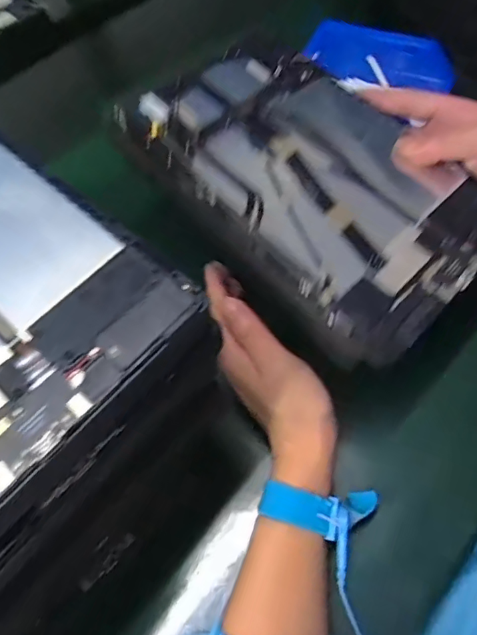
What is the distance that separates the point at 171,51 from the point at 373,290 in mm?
719

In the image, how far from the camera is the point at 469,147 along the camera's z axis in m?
0.295

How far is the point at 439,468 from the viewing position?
384 mm

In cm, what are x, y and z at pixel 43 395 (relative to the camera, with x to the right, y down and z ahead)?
(-6.8, 2.6, 17.5)

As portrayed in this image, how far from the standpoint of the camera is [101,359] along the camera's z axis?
7.08 inches

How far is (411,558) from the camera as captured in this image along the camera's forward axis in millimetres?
375

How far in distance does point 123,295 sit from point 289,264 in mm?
125

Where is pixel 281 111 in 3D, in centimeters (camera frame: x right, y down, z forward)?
(3.1, -14.5, 32.9)

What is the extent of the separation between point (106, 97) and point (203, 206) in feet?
1.968

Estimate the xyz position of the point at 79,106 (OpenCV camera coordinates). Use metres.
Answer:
(-0.257, -0.344, 0.766)

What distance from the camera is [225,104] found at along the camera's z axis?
33.4cm

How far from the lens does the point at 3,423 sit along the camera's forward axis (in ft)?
0.566

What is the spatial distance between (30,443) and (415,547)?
0.317 m

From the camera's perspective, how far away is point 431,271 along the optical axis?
0.915 feet

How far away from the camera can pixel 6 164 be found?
0.231m

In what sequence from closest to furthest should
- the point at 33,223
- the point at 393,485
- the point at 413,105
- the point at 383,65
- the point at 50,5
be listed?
1. the point at 33,223
2. the point at 413,105
3. the point at 393,485
4. the point at 383,65
5. the point at 50,5

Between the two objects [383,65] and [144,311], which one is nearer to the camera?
[144,311]

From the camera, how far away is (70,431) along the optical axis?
0.171 m

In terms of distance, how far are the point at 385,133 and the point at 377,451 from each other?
24.1cm

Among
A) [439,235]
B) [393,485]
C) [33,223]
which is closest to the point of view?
[33,223]

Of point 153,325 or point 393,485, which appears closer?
point 153,325

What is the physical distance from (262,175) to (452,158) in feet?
0.406

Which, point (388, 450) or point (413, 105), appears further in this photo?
point (388, 450)
